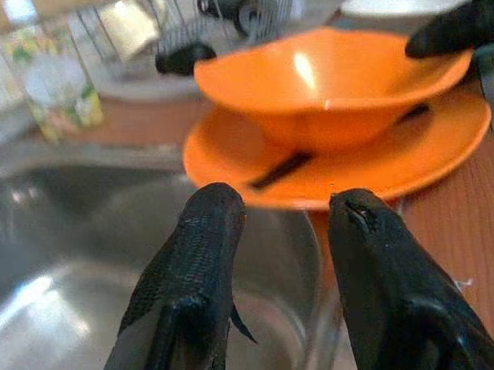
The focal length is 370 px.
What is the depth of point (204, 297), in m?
0.060
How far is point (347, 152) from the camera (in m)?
0.263
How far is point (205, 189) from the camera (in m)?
0.097
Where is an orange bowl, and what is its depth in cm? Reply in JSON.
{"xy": [324, 88], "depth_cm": 34.1}
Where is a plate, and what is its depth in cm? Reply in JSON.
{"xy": [226, 149], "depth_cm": 29.1}
